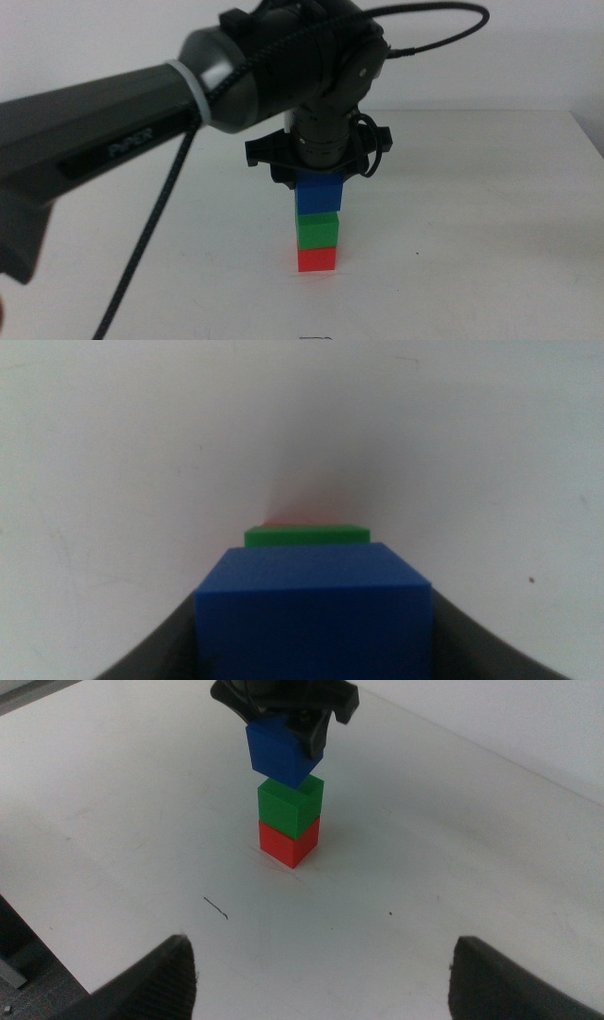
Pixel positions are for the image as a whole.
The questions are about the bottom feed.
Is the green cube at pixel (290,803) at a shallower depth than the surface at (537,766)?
yes
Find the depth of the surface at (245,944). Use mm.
438
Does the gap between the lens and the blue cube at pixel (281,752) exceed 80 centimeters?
no
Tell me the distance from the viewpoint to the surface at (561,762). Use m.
0.610
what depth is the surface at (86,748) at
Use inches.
24.1
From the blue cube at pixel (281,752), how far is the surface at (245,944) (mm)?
200
